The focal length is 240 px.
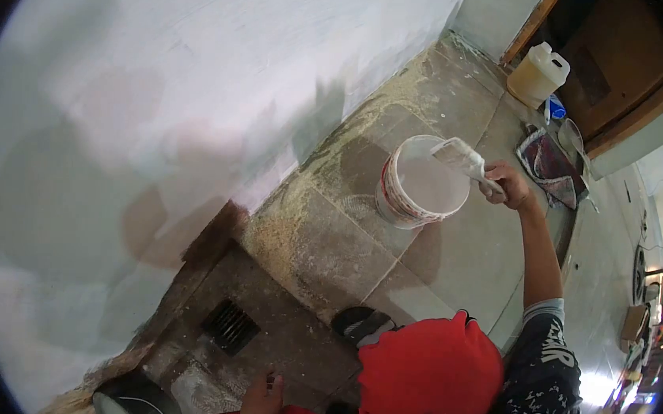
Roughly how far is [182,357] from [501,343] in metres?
0.996

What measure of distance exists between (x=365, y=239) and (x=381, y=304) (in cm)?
17.2

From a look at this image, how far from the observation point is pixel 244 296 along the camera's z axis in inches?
24.48

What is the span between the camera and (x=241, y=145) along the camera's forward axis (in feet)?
1.224

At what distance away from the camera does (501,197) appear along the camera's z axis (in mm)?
381

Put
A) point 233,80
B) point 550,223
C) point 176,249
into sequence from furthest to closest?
point 550,223 → point 176,249 → point 233,80

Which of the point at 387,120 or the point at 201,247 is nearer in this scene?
the point at 201,247

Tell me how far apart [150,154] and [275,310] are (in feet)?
1.745

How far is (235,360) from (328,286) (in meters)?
0.376

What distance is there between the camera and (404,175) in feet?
2.041

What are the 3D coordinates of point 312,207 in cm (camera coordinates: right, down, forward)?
(-5.0, 0.2, 62.6)

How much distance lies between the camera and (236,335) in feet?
1.960

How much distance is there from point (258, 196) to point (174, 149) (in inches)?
13.23

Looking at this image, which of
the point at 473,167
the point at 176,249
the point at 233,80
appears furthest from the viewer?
the point at 176,249

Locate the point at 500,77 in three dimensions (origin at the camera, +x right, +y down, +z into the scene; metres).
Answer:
(0.765, -0.585, 0.781)

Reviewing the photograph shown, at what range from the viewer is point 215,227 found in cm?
49.0

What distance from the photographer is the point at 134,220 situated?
252mm

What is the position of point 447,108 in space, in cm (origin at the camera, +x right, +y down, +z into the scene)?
(40.1, -33.9, 72.1)

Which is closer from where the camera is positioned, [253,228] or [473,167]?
[473,167]

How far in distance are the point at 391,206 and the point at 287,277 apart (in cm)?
30.6

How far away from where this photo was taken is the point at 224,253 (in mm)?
640

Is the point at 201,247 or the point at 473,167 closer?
the point at 473,167

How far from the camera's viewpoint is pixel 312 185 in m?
0.638
